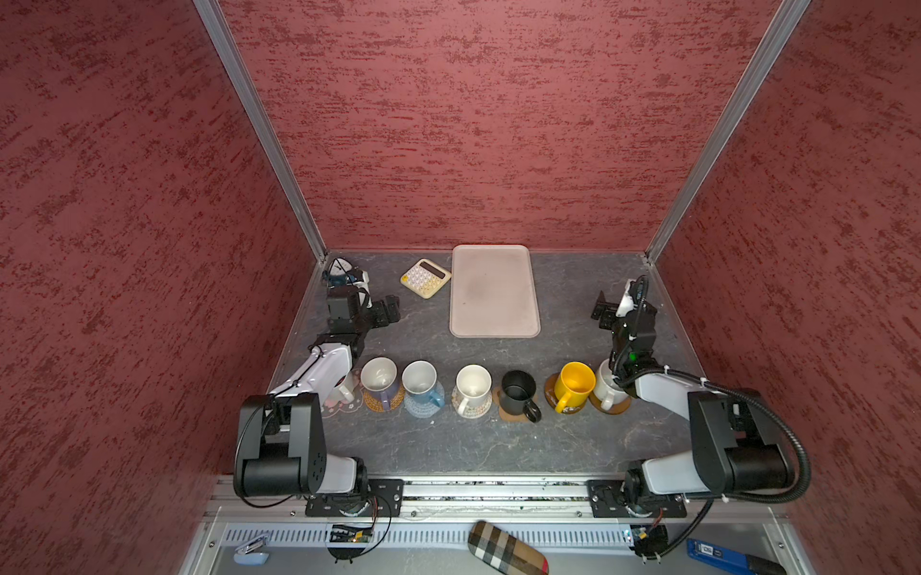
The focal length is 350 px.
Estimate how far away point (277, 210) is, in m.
1.017
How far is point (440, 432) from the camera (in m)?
0.853
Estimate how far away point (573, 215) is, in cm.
113.8
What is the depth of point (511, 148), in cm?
95.8
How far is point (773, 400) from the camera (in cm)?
77.5
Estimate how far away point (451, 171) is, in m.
1.014
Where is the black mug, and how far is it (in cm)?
(517, 387), 90.1 cm
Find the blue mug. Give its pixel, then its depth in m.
(419, 378), 0.887 m
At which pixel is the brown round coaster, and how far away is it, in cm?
(617, 408), 87.6 cm
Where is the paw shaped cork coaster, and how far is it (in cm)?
(505, 418), 87.3 cm
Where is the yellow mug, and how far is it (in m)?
(574, 383), 0.900 m
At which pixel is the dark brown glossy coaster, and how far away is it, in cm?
(549, 388), 91.5 cm
